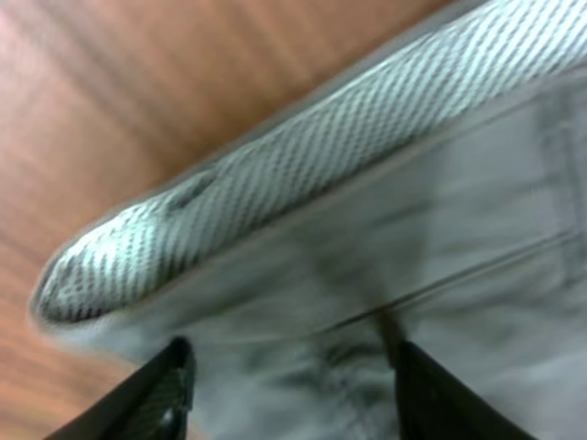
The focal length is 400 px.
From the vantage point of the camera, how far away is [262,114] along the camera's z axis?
0.068m

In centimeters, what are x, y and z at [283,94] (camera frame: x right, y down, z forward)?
(-0.2, -2.1, 6.8)

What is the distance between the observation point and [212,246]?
0.258 feet

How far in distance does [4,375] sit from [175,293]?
0.051m

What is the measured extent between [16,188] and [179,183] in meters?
0.028

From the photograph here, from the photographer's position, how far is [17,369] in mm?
94

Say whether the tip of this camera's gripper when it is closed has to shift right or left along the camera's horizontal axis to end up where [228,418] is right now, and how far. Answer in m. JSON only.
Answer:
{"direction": "left", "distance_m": 0.018}

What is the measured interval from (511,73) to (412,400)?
0.065 meters

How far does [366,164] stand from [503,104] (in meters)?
0.026

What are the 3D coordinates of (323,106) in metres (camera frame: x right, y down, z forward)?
(0.005, -0.019, 0.067)

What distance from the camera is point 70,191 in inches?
2.80

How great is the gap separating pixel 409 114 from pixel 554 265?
0.058 m

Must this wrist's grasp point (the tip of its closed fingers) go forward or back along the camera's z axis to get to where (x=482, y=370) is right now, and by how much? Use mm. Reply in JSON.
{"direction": "forward", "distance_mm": 21}

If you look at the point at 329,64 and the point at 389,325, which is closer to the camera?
the point at 329,64

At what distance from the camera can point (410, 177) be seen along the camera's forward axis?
76 millimetres

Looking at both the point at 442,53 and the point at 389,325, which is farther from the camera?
the point at 389,325

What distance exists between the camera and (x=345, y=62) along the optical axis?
66 mm

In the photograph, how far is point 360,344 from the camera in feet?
0.330

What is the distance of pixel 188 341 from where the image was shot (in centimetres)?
9.1

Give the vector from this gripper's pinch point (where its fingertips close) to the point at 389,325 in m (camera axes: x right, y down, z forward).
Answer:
(0.024, -0.008, 0.004)

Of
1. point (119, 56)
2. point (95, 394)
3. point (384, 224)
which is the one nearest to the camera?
point (119, 56)

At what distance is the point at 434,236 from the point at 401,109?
0.030 meters

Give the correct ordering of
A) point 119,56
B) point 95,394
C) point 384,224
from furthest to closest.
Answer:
point 95,394 → point 384,224 → point 119,56

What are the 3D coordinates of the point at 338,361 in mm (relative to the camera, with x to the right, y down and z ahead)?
(12, 37, 103)

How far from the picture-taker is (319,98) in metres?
0.067

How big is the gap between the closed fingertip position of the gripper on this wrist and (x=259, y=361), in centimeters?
0.9
